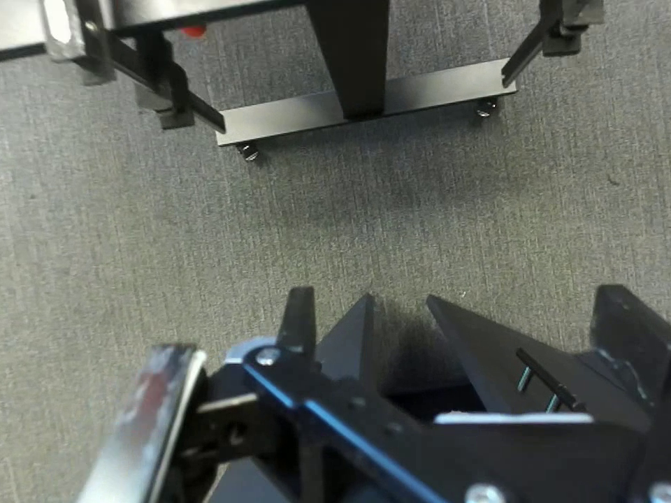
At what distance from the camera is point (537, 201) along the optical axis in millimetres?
1102

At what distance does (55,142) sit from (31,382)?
55.9 cm

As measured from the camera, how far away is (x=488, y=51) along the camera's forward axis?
1.085 metres

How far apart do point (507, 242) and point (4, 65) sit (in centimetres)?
119.1

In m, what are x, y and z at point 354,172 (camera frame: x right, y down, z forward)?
(0.042, -0.177, 1.141)

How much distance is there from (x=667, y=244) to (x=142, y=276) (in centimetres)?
117.0

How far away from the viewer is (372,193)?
114.1cm

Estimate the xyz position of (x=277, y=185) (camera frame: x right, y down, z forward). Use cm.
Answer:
(-12.8, -14.8, 116.0)

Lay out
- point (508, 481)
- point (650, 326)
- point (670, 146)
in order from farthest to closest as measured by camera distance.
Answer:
point (670, 146), point (650, 326), point (508, 481)

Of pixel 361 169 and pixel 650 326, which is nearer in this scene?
pixel 650 326

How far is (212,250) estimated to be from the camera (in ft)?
3.886

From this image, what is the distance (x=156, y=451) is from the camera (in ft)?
0.285

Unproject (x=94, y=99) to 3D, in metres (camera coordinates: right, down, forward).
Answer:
(-0.537, -0.341, 1.189)

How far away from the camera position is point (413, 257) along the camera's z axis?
1144mm

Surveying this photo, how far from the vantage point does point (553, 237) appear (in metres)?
1.105

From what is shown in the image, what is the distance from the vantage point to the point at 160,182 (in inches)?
46.65

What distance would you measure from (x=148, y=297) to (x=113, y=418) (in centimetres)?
29.9

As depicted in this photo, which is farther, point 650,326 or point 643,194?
point 643,194

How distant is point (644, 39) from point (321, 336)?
3.117 feet

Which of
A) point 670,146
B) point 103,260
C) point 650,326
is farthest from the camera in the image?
point 103,260

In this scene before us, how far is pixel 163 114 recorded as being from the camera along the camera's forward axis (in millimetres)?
364

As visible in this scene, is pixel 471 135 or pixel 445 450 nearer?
pixel 445 450

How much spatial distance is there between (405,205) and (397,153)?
0.378ft
